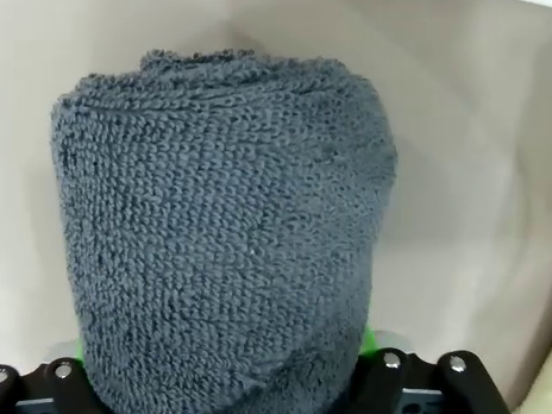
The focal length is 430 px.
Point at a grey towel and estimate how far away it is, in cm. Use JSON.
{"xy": [226, 176], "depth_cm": 7.7}
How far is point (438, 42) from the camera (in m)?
0.131
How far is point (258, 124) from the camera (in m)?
0.077
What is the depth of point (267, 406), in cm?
8.4
